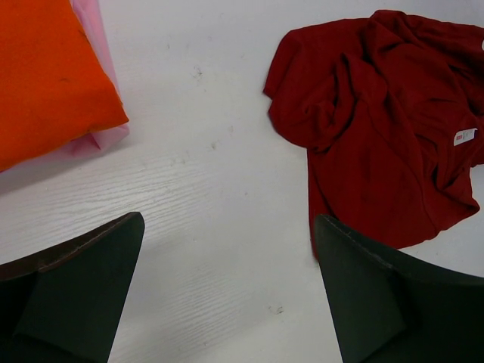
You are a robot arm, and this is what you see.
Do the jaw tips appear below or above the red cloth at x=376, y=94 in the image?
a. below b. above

a

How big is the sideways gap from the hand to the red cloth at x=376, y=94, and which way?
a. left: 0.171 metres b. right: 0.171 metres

b

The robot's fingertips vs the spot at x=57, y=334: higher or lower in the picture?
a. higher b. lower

a

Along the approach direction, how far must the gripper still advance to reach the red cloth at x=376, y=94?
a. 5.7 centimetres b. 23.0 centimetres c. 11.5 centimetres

b

